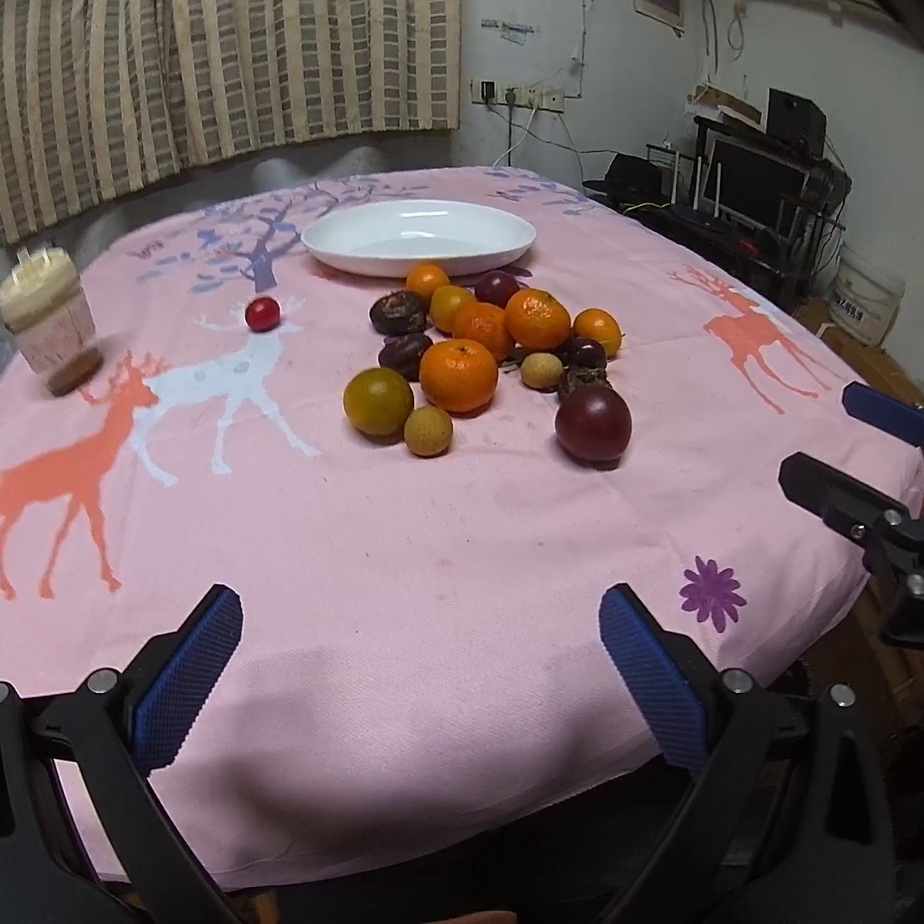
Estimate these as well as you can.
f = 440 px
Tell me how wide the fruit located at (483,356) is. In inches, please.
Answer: 1.7
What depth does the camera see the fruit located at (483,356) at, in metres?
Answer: 0.236
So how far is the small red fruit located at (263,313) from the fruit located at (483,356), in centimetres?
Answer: 19.6
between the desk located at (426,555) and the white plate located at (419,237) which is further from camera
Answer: white plate
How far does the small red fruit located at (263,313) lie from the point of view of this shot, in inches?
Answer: 12.8
